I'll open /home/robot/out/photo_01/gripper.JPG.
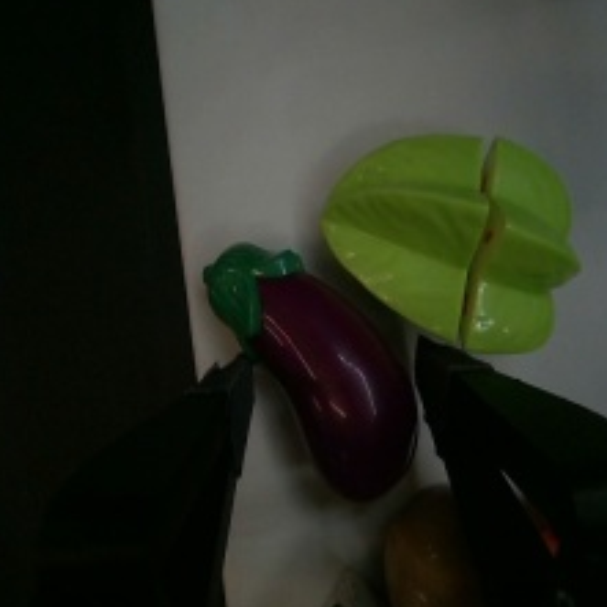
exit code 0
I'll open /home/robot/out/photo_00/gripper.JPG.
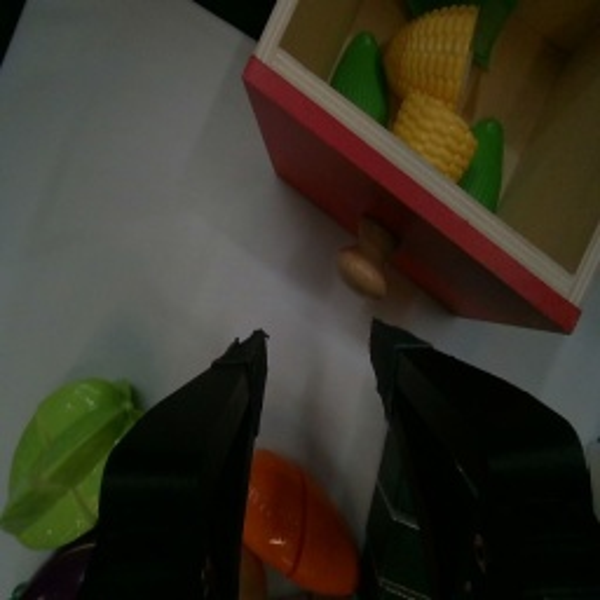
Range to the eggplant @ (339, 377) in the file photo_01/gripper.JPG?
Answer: 125mm
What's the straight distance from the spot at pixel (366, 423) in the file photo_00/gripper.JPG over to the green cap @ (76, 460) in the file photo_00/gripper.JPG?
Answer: 130mm
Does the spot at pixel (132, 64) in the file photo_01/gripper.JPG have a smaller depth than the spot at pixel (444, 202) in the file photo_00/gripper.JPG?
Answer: no
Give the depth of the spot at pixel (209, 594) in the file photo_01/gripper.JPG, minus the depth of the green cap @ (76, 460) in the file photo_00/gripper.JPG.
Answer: -50mm
